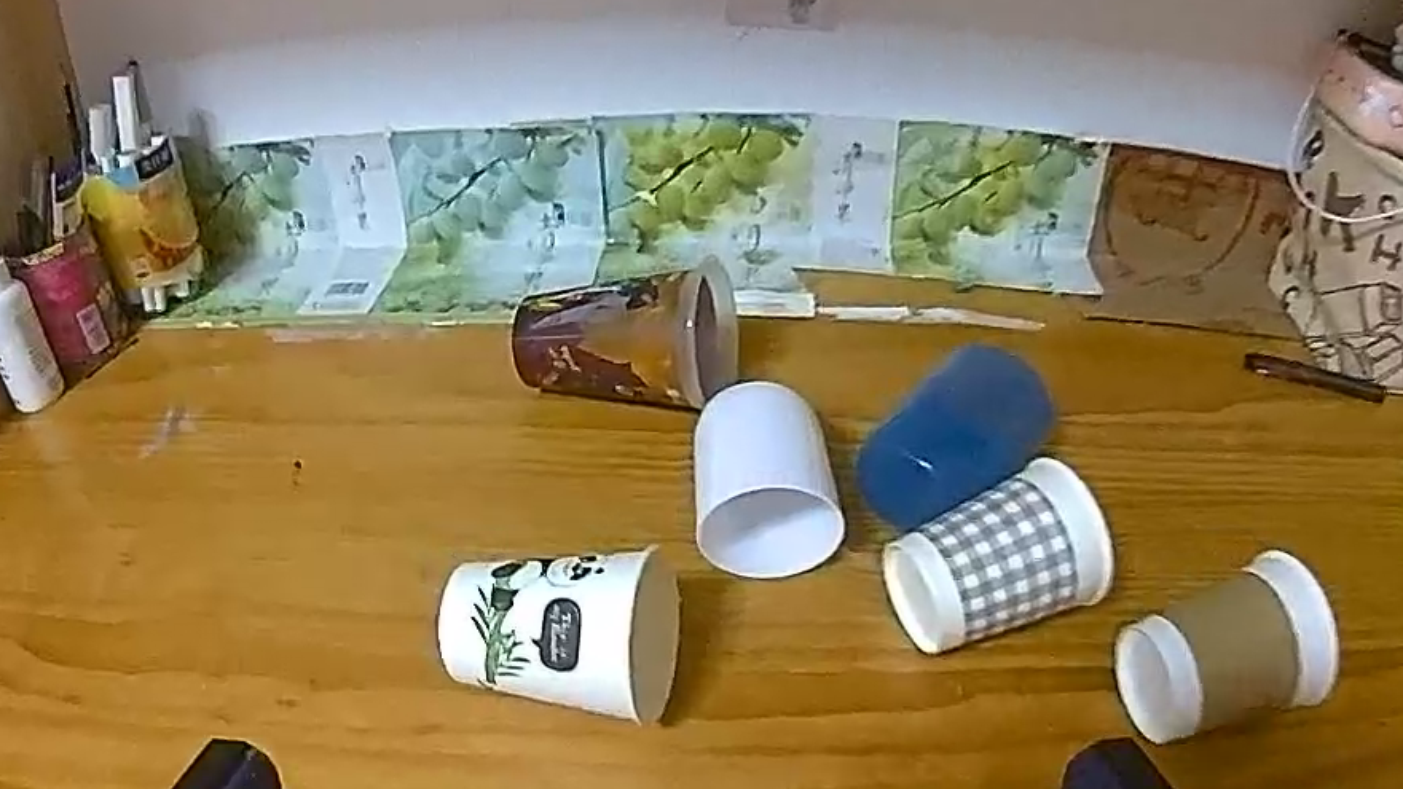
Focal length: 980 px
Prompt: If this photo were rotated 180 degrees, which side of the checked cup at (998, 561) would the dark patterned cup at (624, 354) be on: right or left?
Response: right

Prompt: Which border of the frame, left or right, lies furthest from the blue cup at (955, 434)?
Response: left

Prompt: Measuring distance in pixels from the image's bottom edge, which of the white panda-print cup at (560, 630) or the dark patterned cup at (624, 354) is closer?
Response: the white panda-print cup

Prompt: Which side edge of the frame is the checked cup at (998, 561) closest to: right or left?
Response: right

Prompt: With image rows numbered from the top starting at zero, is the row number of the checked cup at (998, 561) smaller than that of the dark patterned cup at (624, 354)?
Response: no

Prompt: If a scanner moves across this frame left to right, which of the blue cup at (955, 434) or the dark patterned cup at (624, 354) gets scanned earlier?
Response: the dark patterned cup

